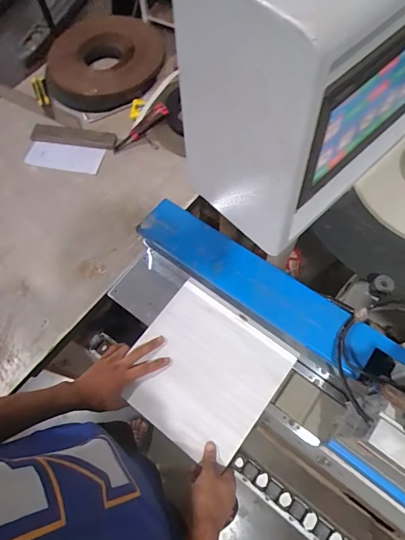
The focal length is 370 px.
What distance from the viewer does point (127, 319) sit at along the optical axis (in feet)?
4.571

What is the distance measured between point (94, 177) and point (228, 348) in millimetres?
565

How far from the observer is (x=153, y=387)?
2.365ft

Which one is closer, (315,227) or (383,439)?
(383,439)

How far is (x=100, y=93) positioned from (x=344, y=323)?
2.952ft

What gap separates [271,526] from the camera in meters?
1.419

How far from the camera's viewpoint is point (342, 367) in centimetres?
64.9

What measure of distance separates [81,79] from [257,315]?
0.847 m

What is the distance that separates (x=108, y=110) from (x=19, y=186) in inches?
12.76

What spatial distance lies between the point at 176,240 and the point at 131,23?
802 mm

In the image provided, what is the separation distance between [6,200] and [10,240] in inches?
4.94

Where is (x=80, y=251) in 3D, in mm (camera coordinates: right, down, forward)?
(-292, -44, 879)

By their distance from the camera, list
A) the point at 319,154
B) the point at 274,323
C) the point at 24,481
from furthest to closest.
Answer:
the point at 274,323
the point at 319,154
the point at 24,481

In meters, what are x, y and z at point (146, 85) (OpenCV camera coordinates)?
(-0.166, -0.545, 1.084)

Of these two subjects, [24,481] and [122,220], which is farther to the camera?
[122,220]

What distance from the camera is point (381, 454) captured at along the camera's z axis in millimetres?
471

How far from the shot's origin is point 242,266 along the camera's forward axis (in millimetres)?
740

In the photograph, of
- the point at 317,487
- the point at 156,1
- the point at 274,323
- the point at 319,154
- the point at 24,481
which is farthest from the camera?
the point at 156,1

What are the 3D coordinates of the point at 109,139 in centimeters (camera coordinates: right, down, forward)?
(-24.9, -34.8, 98.3)

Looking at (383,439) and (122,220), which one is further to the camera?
(122,220)

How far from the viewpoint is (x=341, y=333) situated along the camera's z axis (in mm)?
677

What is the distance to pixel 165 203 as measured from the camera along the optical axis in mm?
791

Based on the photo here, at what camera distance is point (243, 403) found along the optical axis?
0.711m
